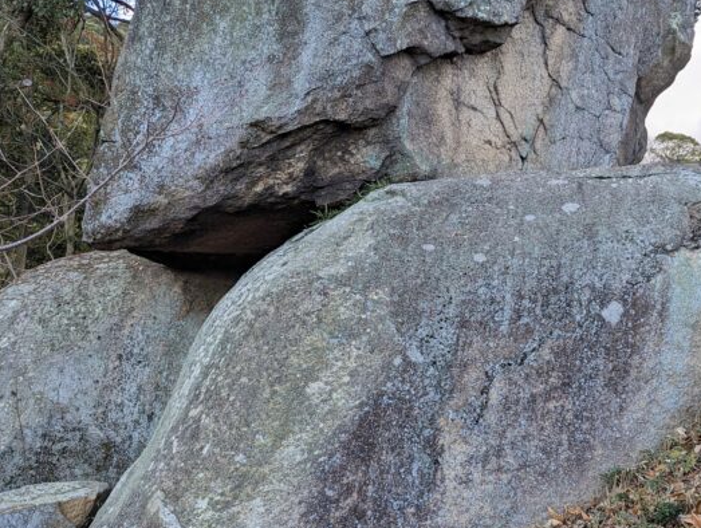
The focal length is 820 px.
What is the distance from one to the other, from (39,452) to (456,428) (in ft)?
15.4

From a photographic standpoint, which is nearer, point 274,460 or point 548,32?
point 274,460

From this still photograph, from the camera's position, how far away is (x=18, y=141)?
1307 centimetres

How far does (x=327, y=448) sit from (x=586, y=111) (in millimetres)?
6474

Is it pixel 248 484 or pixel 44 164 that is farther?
pixel 44 164

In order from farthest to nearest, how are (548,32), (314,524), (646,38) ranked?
(646,38)
(548,32)
(314,524)

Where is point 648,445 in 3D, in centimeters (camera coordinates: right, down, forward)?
(220, 134, 591)

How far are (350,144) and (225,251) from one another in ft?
6.29

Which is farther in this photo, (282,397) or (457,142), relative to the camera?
(457,142)

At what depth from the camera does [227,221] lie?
8.33 meters

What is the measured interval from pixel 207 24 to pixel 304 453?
174 inches

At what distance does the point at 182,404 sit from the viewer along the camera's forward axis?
6.57 meters

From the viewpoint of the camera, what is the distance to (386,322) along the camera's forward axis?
250 inches

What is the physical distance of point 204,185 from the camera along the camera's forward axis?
7906mm

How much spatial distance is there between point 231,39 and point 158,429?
3.71m

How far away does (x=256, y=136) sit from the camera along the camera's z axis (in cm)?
771

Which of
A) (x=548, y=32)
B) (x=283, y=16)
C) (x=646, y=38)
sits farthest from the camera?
(x=646, y=38)

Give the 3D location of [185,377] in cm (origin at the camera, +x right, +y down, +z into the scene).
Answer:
(-136, 95, 692)

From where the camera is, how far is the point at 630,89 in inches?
438

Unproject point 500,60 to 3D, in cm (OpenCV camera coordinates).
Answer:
(172, -231, 933)

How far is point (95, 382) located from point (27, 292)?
1.54 meters

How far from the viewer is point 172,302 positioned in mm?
9167

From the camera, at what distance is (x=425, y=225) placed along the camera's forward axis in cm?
688
